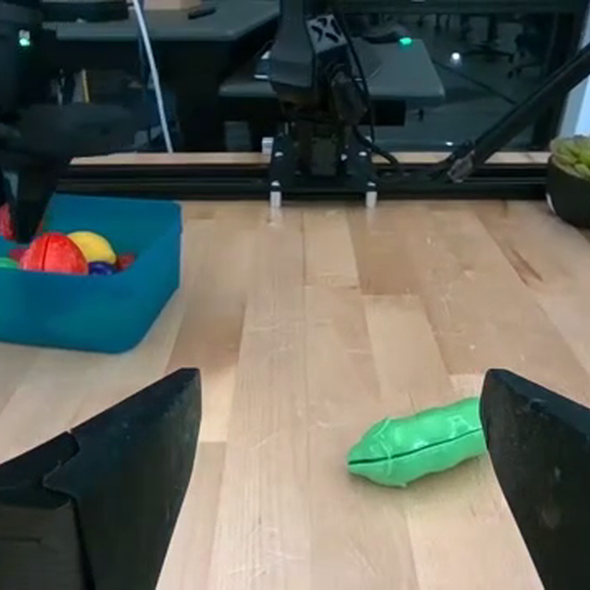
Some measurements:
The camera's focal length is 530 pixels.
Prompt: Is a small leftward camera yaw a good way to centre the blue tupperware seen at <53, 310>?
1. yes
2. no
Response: 1

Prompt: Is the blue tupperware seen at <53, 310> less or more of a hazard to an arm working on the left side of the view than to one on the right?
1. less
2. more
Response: 2

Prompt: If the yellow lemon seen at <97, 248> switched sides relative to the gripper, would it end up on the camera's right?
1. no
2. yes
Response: 2

